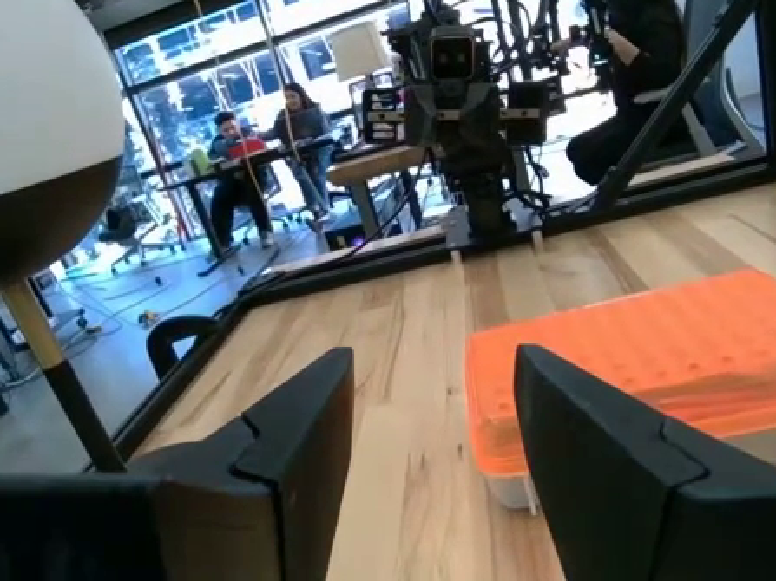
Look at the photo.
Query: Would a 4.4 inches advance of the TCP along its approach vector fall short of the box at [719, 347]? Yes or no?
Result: Yes.
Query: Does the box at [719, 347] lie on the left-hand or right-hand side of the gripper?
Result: Right.
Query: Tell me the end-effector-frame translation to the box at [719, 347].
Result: 6.6 inches to the right, then 3.3 inches down, then 6.8 inches forward.
